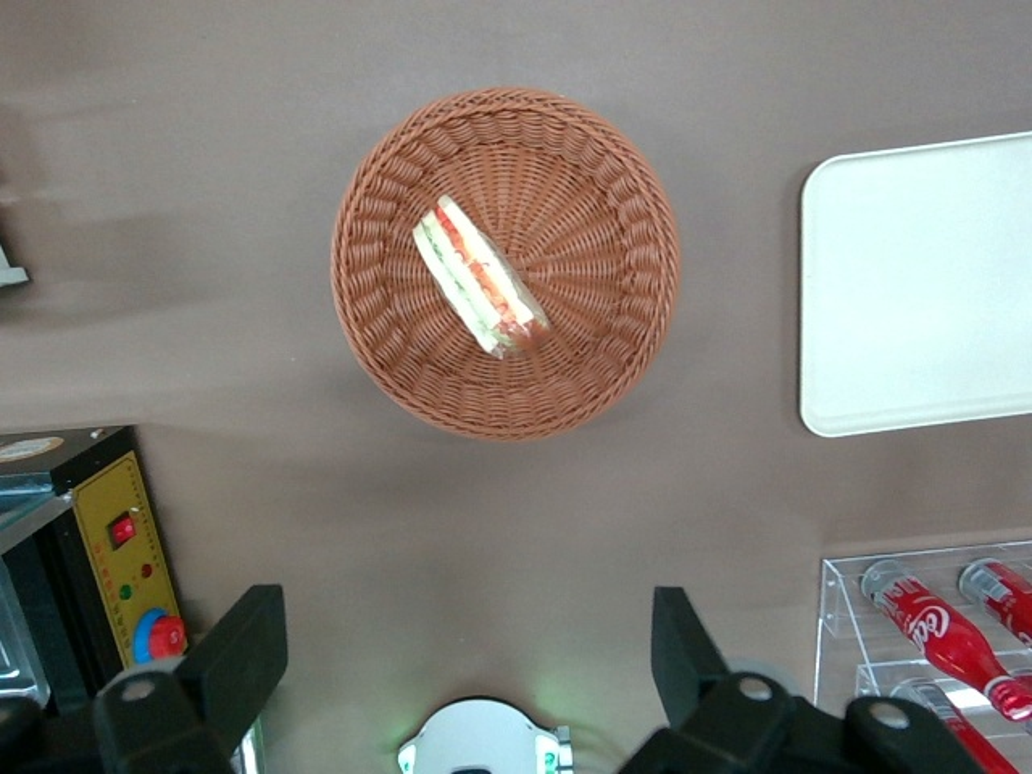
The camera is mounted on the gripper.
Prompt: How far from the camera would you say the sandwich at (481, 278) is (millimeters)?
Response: 484 mm

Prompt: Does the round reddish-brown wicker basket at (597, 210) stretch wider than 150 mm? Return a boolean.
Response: true

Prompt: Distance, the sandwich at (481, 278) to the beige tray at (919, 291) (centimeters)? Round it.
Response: 42 cm

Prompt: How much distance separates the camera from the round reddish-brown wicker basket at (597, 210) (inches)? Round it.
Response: 22 in

